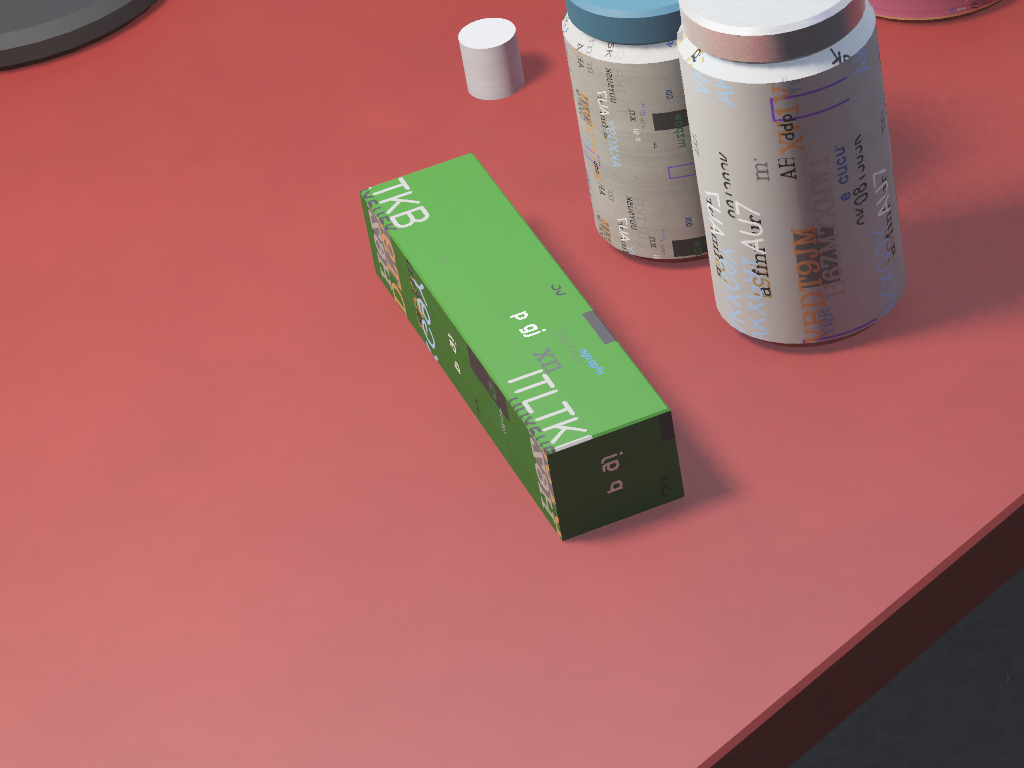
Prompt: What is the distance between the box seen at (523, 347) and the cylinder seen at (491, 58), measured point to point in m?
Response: 0.2 m

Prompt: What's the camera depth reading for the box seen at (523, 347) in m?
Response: 1.5 m

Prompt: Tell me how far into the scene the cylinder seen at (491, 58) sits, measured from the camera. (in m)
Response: 1.7 m

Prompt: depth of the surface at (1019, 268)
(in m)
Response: 1.6 m

